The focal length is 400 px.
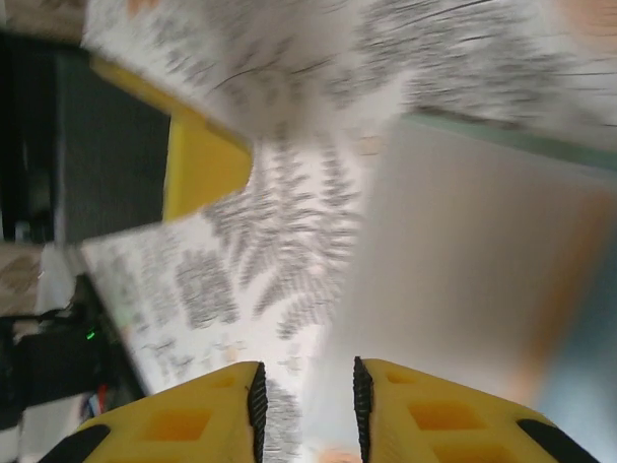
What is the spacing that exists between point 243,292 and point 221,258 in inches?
1.11

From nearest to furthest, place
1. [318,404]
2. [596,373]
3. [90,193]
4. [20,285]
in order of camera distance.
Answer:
1. [596,373]
2. [90,193]
3. [318,404]
4. [20,285]

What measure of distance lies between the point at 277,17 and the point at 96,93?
0.11 metres

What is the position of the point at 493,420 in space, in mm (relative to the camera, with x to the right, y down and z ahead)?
(29, 30, 63)

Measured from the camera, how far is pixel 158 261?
0.30m

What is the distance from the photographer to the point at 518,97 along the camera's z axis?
11.6cm

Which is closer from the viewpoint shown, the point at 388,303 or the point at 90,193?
the point at 90,193

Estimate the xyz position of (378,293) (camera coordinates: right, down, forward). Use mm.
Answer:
(27, 24, 153)

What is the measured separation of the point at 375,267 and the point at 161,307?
20.0 centimetres

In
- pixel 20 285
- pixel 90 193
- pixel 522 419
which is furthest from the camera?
pixel 20 285

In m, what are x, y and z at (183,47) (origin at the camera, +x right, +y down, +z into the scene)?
(-0.086, -0.127, 0.269)

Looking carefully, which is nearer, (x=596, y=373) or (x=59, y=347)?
(x=596, y=373)

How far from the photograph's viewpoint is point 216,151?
0.14 m

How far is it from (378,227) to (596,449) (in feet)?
0.29

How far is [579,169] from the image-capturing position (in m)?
0.10

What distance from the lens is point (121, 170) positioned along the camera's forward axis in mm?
124

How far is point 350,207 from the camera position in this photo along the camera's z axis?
0.16 meters

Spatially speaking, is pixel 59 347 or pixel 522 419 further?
pixel 59 347

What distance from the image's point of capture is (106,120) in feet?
0.39

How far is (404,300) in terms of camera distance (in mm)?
145

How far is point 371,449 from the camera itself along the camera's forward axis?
0.255 ft

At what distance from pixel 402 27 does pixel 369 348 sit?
0.400 ft

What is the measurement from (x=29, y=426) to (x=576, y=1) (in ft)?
2.96
